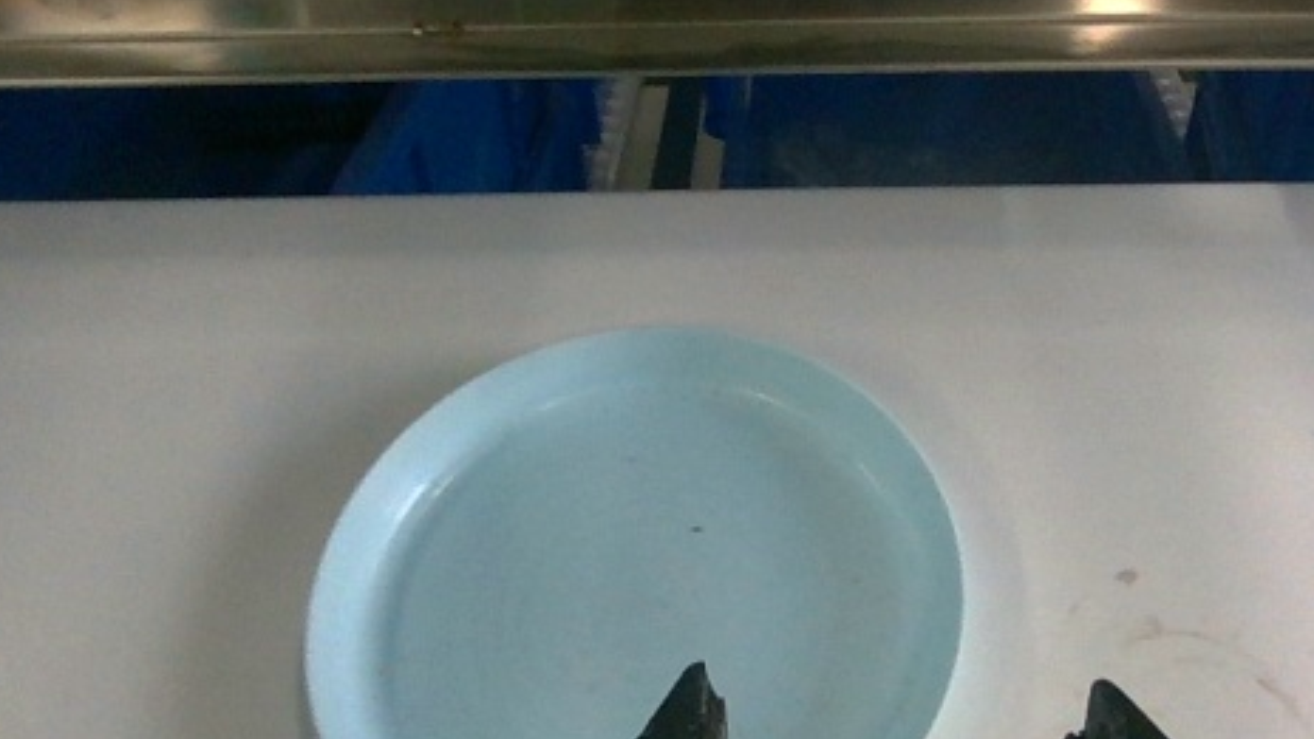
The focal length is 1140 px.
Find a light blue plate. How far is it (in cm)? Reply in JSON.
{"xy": [632, 505], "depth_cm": 35.6}
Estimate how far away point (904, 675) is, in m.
0.317
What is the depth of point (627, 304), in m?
0.415
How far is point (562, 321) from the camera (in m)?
0.410
